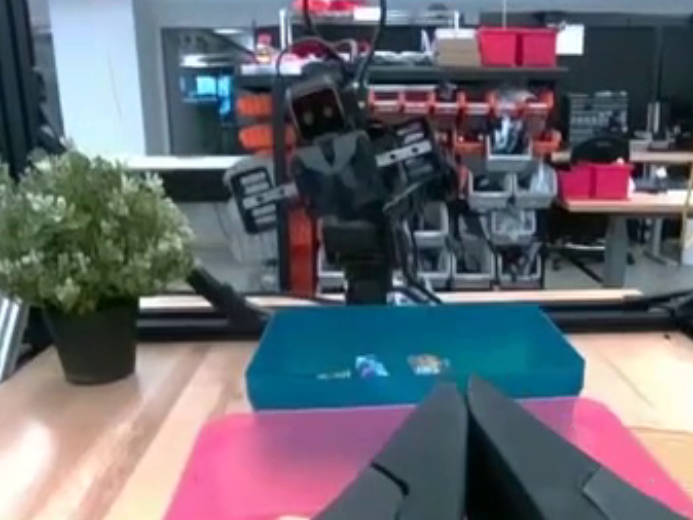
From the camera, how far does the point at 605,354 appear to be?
0.682 m

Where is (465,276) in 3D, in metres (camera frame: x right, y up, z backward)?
(0.428, -0.061, -2.341)

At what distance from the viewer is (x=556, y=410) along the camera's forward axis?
422 millimetres

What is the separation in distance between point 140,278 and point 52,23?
485.3 cm

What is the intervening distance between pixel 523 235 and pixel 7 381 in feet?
6.089

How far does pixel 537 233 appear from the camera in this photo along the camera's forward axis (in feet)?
7.535

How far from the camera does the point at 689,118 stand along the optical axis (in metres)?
3.849

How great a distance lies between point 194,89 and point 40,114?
4331 millimetres

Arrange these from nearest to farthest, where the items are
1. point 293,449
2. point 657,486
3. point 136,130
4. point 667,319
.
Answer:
1. point 657,486
2. point 293,449
3. point 667,319
4. point 136,130

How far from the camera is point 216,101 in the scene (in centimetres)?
485.4

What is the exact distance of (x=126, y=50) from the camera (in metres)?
4.801

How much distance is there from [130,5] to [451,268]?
11.556 ft

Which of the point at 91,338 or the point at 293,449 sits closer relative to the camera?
the point at 293,449

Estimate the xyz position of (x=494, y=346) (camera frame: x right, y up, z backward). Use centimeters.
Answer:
(14.7, -8.5, -64.3)

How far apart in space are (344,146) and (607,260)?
2.326 meters

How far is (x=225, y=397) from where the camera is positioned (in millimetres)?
612

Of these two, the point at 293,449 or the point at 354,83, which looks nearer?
the point at 293,449

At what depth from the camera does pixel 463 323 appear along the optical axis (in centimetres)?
64.4

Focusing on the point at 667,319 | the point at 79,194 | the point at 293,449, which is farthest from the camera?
the point at 667,319

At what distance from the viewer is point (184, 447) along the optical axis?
1.714 ft

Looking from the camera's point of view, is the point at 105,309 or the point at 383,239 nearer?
the point at 105,309

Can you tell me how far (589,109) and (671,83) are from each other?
76.5cm

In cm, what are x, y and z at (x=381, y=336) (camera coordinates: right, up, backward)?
(3.5, -7.4, -64.1)
